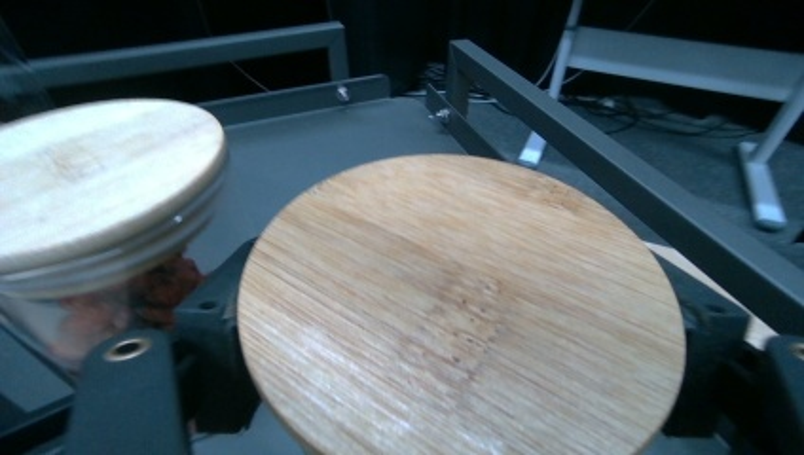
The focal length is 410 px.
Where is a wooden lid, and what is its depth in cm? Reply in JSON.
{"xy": [456, 313], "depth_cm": 6.1}
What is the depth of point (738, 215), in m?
1.323
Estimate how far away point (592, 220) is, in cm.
7.5
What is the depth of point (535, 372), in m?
0.056
